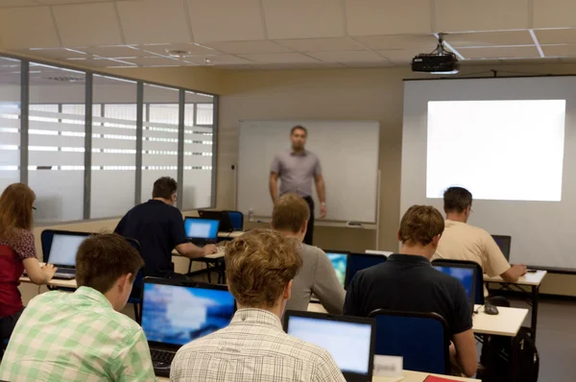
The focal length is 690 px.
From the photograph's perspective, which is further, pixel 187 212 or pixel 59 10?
pixel 187 212

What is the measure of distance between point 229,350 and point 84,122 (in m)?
6.73

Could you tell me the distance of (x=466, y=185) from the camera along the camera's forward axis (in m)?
8.78

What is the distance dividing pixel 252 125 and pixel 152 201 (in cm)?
456

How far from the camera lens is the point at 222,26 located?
20.5 feet

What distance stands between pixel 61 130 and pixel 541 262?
232 inches

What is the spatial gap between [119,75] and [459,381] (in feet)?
22.0

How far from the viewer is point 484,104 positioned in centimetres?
862

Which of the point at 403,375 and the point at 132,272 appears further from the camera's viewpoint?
the point at 403,375

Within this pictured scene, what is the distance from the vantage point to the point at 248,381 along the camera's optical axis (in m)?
1.59

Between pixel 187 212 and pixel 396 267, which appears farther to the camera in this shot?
pixel 187 212

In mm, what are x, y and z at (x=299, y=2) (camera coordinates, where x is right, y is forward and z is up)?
(95, 5871, 1615)

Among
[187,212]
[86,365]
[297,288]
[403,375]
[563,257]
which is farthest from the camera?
[187,212]

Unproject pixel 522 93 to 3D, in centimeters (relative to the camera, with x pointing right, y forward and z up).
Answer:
(288, 841, 120)

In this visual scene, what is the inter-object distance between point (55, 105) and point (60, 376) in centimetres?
594

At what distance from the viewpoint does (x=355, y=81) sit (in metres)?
9.73

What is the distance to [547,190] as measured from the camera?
8398 mm

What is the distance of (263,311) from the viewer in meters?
1.71

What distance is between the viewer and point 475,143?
8711 millimetres

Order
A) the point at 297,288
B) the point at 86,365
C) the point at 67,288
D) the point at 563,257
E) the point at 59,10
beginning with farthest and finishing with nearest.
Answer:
the point at 563,257
the point at 59,10
the point at 67,288
the point at 297,288
the point at 86,365

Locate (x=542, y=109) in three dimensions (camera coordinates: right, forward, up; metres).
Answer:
(3.10, 8.35, 0.99)

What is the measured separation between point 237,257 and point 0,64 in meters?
5.93

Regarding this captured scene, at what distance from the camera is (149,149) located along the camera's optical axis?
9125 millimetres
